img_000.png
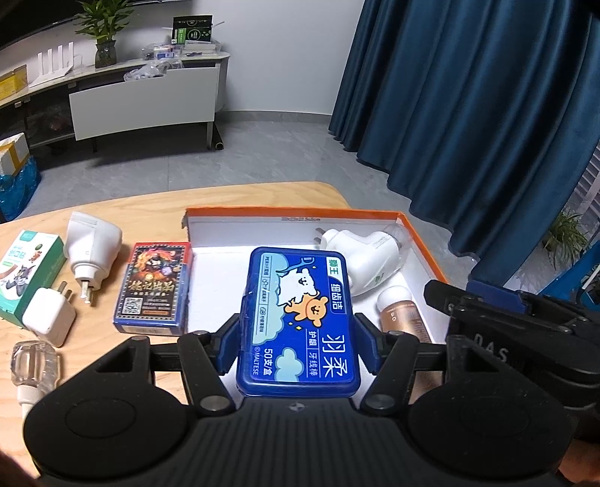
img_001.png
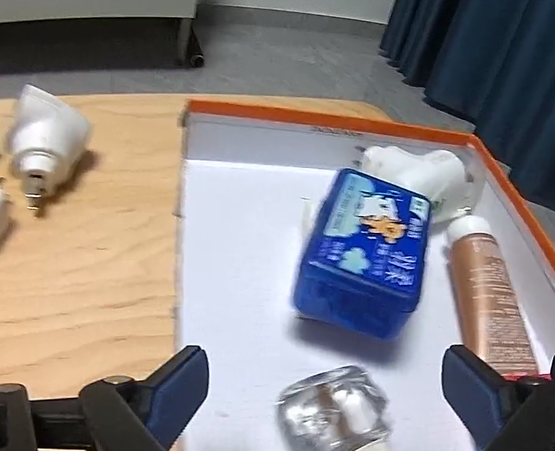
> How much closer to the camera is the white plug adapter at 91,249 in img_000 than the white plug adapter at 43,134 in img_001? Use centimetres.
10.1 cm
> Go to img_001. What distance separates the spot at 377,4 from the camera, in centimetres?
~173.3 cm
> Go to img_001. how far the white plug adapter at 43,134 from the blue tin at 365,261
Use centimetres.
~21.8 cm
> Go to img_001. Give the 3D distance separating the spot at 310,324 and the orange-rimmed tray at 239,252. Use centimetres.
~6.5 cm
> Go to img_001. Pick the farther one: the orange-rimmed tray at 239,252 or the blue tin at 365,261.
the orange-rimmed tray
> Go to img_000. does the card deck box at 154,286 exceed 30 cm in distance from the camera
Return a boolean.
false
